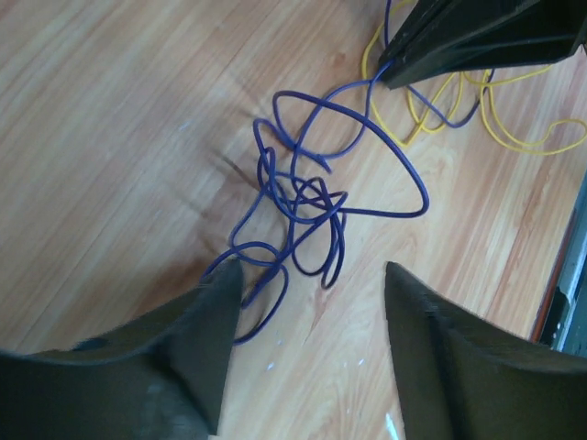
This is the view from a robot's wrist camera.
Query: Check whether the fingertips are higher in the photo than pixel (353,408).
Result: Yes.
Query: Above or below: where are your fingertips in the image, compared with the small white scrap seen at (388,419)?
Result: The fingertips appear above the small white scrap seen at (388,419) in the image.
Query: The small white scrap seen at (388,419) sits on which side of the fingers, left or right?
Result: For the small white scrap seen at (388,419), it's right.
